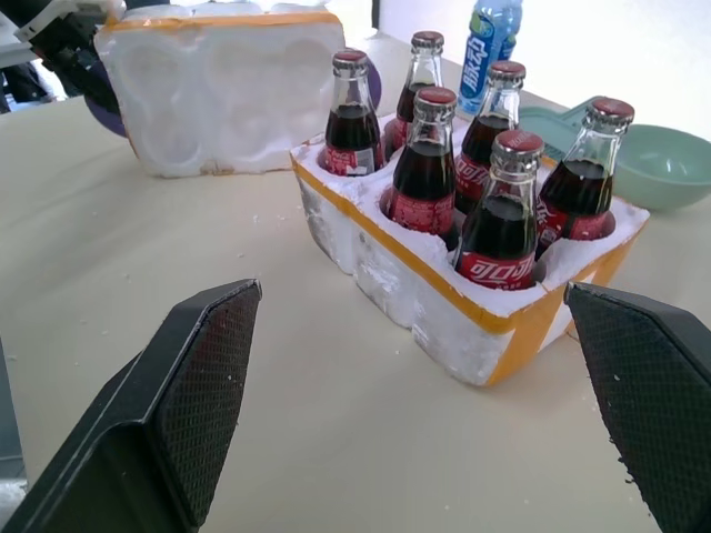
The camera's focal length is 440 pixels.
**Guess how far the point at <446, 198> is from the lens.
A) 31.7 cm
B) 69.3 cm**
A) 31.7 cm

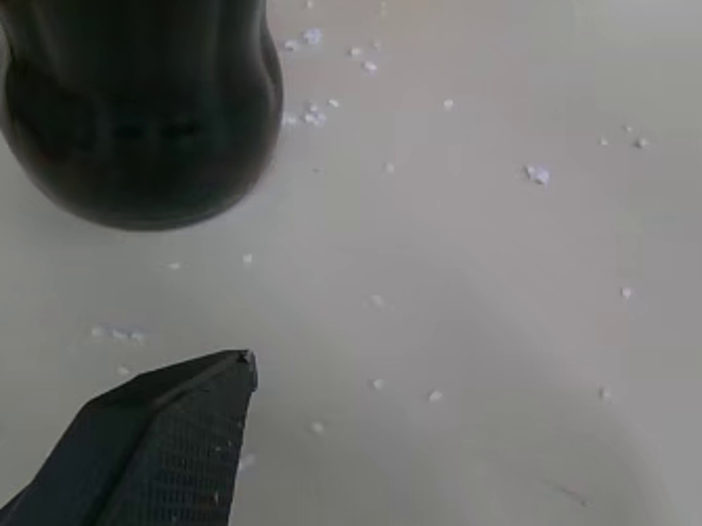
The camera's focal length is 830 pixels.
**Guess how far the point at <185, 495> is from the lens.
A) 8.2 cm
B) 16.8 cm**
A) 8.2 cm

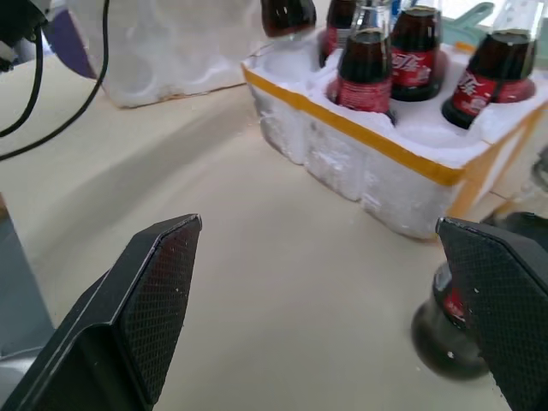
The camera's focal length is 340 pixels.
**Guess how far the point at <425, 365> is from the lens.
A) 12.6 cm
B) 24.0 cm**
B) 24.0 cm

